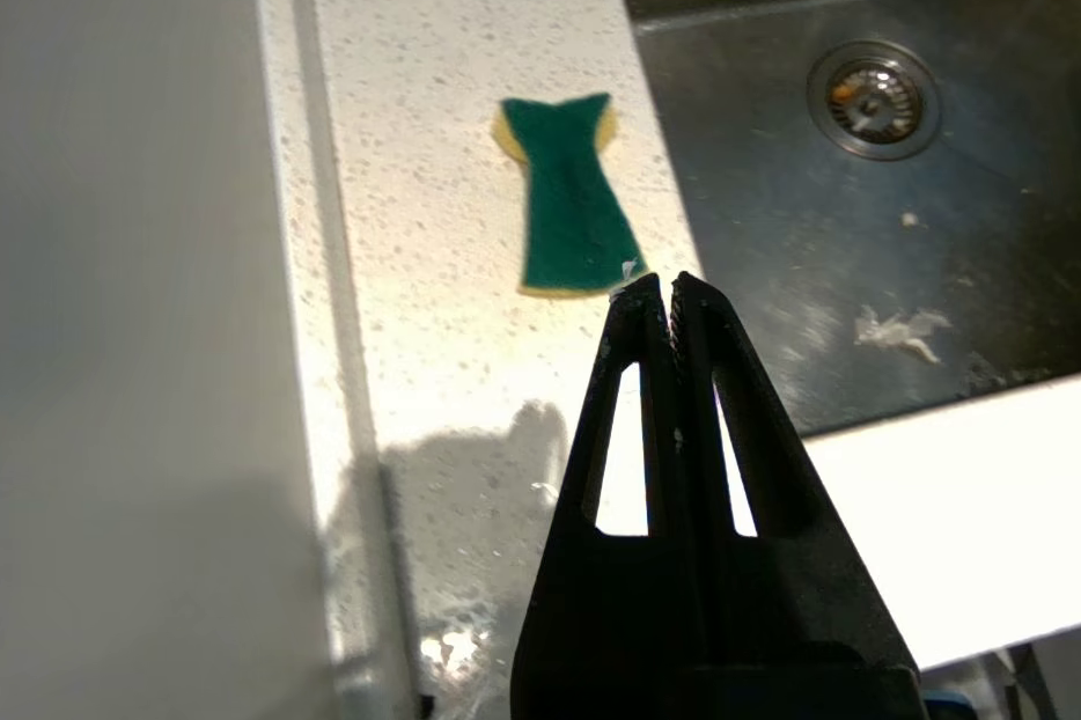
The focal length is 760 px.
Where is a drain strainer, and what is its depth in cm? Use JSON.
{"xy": [872, 92], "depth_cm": 62.7}
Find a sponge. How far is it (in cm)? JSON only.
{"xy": [583, 257], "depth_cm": 29.5}
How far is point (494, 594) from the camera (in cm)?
27.2
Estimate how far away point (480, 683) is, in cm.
26.3
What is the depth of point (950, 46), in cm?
64.3
